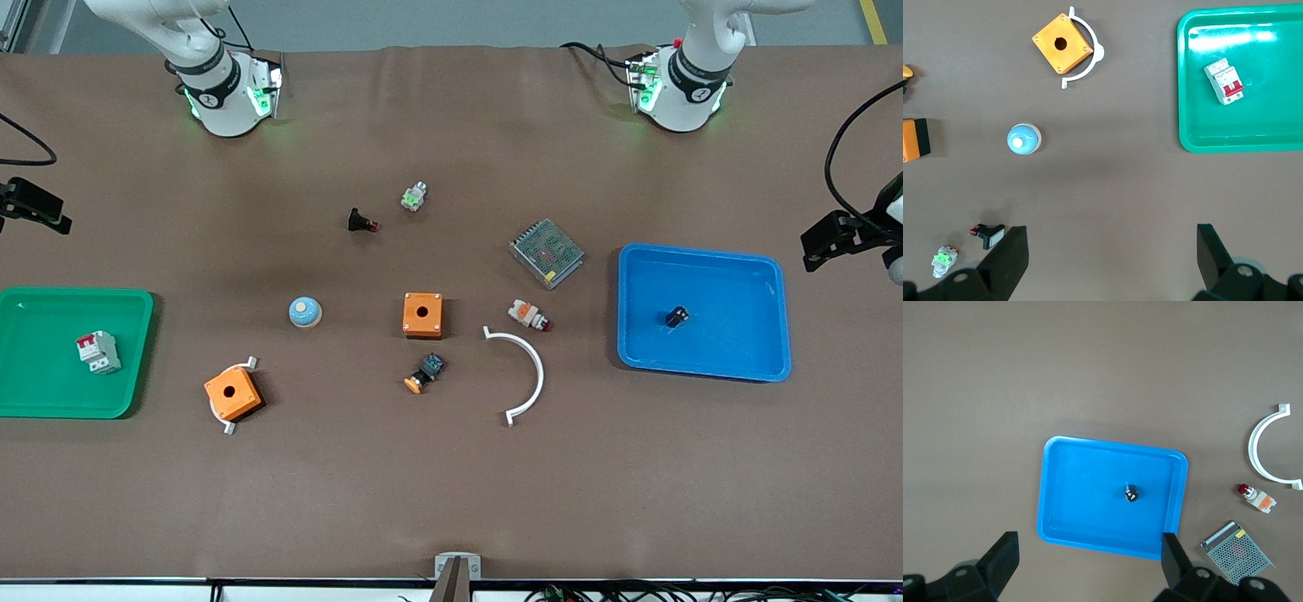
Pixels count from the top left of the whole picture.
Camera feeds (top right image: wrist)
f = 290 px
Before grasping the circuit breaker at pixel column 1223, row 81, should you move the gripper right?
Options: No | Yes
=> Yes
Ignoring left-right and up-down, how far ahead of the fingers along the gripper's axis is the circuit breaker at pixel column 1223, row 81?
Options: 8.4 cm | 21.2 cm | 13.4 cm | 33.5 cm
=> 33.5 cm
